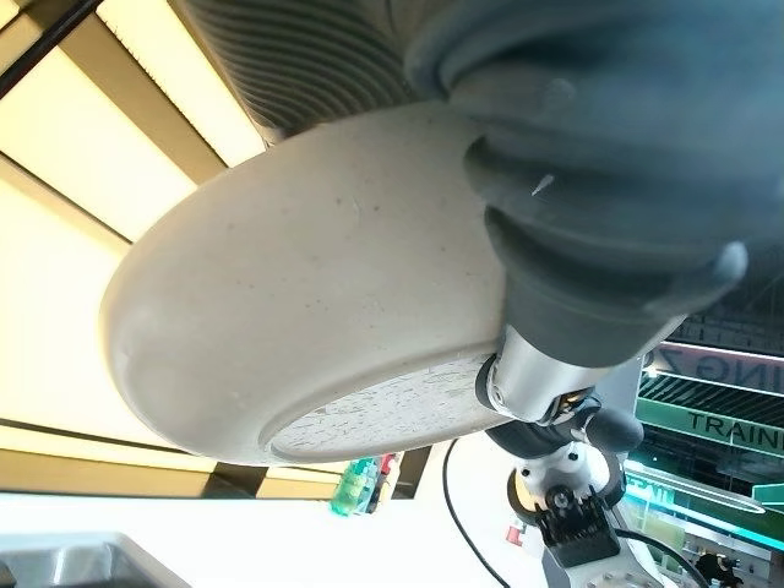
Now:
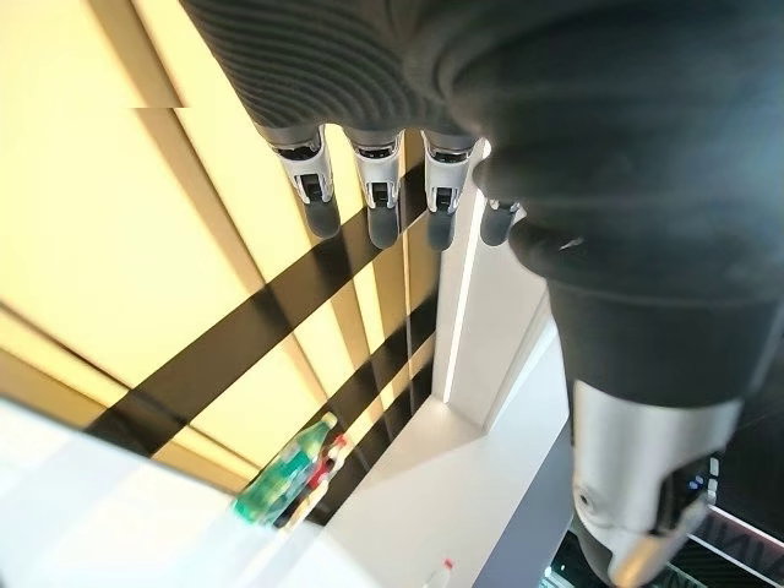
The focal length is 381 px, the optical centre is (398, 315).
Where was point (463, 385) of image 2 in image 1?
hidden
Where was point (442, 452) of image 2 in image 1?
hidden
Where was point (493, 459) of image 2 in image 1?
hidden
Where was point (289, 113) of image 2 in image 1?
on the gripper
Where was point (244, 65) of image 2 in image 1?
on the gripper
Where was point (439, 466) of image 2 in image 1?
hidden
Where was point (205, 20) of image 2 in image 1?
on the gripper
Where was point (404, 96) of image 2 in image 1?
on the gripper
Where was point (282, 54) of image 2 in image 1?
on the gripper
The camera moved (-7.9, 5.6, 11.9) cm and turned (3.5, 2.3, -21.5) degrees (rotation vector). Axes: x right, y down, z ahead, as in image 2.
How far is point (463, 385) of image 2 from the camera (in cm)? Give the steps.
Match in image 1: hidden, so can't triangulate
Depth ≈ 136.7 cm
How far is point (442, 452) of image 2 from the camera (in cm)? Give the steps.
Match in image 1: hidden, so can't triangulate
Depth ≈ 148.0 cm
